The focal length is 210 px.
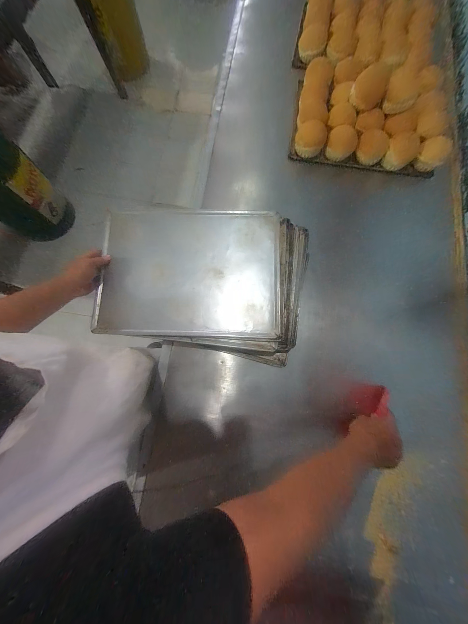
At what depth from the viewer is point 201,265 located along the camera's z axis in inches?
21.14

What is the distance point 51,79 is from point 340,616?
3.338 metres

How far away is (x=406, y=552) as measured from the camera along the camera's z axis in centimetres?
45.5

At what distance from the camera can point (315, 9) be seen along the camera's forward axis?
2.283 ft

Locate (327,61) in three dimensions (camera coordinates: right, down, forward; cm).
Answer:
(29.7, -80.0, 65.7)

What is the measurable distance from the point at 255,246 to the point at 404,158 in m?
0.555

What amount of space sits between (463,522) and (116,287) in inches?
39.12

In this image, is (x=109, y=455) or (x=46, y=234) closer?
(x=109, y=455)

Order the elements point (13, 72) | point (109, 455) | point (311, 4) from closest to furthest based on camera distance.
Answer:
point (109, 455)
point (311, 4)
point (13, 72)

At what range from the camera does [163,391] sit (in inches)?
20.25

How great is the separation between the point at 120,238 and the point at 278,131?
60.3 cm

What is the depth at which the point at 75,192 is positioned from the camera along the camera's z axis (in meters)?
1.487

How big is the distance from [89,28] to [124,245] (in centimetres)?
239.0

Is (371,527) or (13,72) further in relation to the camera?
(13,72)

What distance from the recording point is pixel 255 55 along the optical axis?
766 millimetres

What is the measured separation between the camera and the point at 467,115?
670mm

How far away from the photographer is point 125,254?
534 mm

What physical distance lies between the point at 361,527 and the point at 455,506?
246 millimetres

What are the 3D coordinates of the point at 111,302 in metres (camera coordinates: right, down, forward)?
(-0.302, -0.024, 0.509)

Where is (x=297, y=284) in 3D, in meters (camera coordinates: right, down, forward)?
(0.167, -0.074, 0.544)

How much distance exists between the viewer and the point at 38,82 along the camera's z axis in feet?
5.507

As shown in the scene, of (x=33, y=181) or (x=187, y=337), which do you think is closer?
(x=187, y=337)

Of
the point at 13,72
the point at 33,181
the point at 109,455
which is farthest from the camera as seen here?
the point at 13,72
